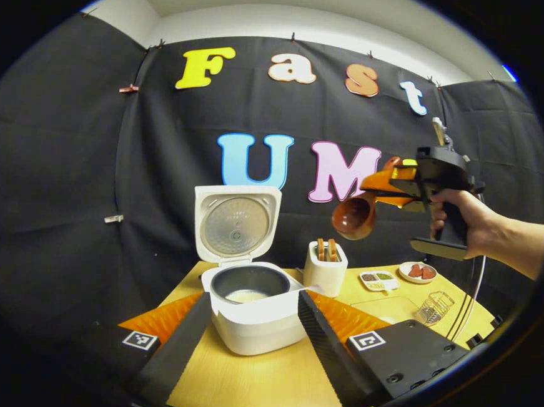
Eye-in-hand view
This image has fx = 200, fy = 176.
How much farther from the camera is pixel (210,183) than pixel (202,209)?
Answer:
About 14.8 in further away.
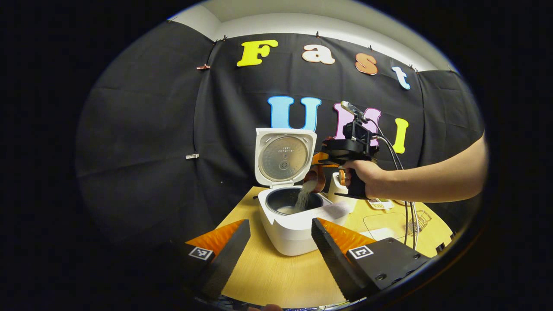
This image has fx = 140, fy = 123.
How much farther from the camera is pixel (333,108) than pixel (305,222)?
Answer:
About 17.7 in further away.
